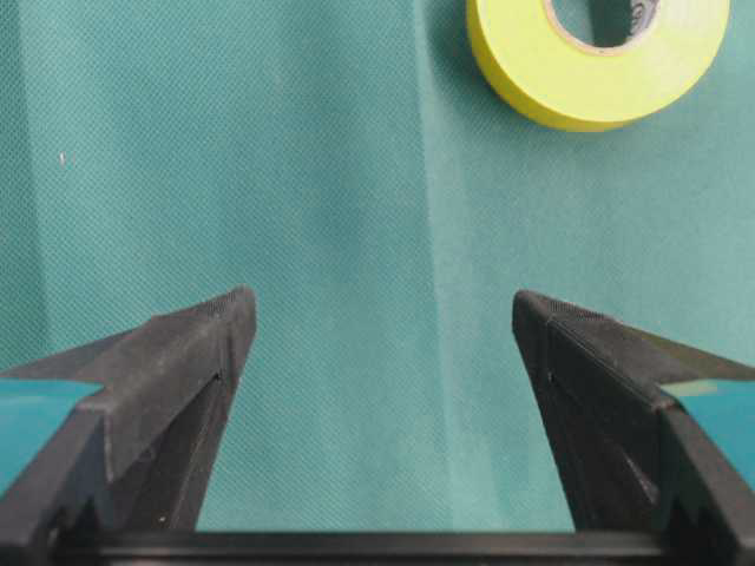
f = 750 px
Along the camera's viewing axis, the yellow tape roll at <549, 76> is 0.22 m out.
